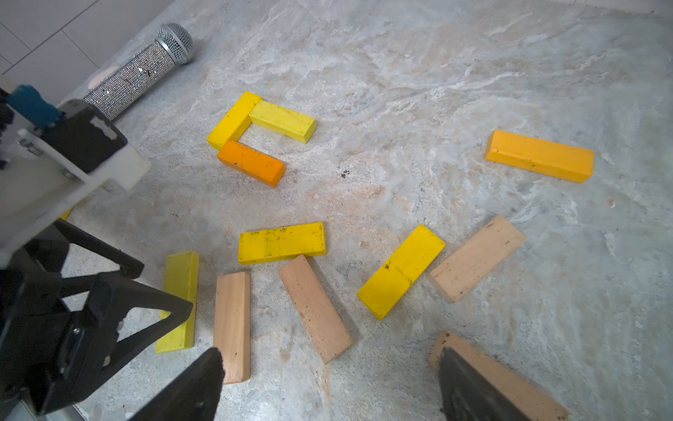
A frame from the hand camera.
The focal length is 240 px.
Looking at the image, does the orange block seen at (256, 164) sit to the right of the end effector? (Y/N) N
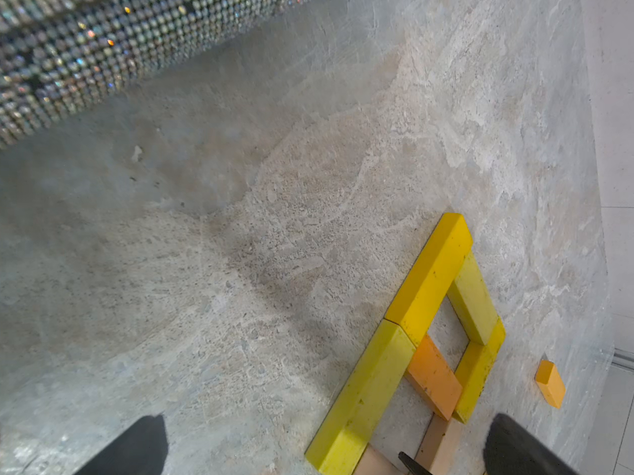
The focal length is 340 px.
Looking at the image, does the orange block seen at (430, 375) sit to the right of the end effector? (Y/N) Y
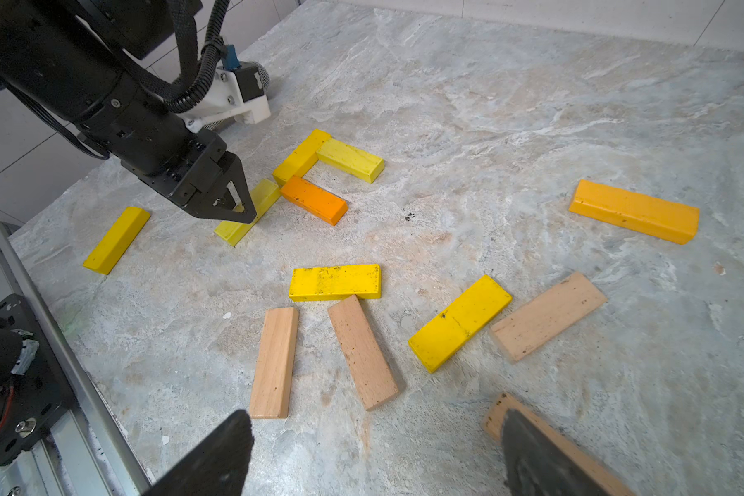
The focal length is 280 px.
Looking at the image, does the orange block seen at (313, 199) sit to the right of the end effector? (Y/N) N
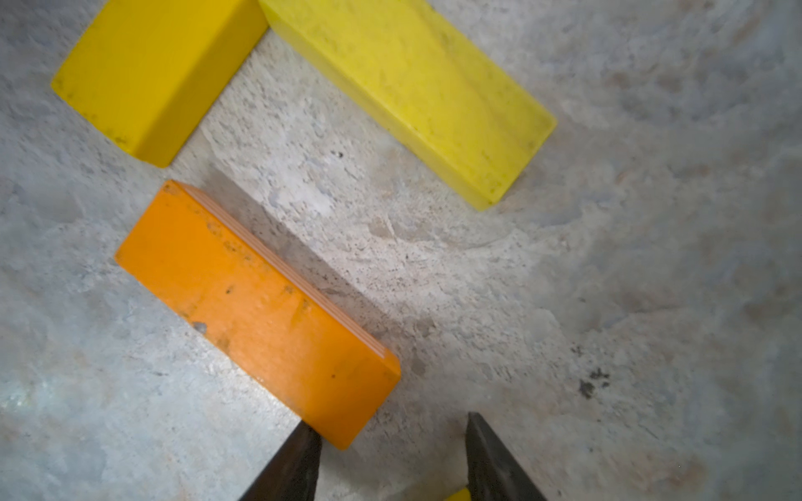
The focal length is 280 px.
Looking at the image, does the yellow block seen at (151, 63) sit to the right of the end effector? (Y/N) N
